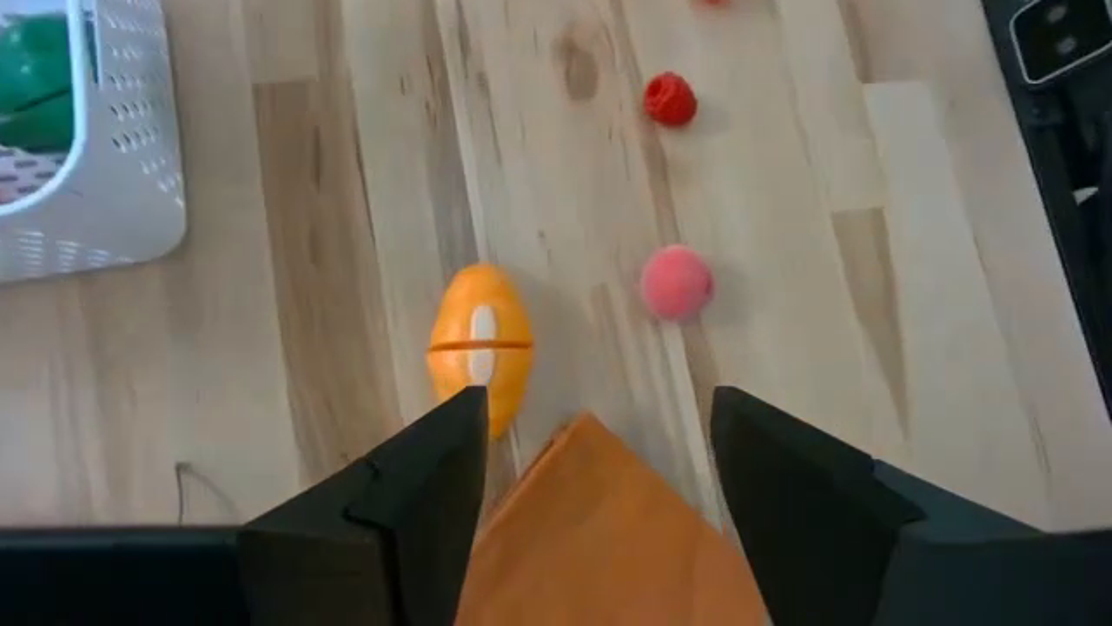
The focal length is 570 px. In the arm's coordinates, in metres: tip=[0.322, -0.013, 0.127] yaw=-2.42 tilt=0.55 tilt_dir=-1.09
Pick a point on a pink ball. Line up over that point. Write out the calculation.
Pink ball: pixel (678, 280)
Spot straight below the gripper: (537, 420)
Error right in the picture ≈ 0.057 m
Error up in the picture ≈ 0.059 m
Picture right, in the arm's axes = (cos(yaw), sin(yaw)) = (cos(-2.42), sin(-2.42)) = (-0.751, -0.661)
Picture up, in the arm's axes = (-sin(yaw), cos(yaw)) = (0.661, -0.751)
Move = error right × picture right + error up × picture up = 0.057 × (-0.751, -0.661) + 0.059 × (0.661, -0.751) = (-0.004, -0.082) m
Goal = tip + move = (0.322, -0.013) + (-0.004, -0.082) = (0.318, -0.095) m
Length of the move = √((-0.004)² + (-0.082)²) = 0.082 m
Lined up already (within 0.02 m)? 0.082 ≥ 0.02, so no
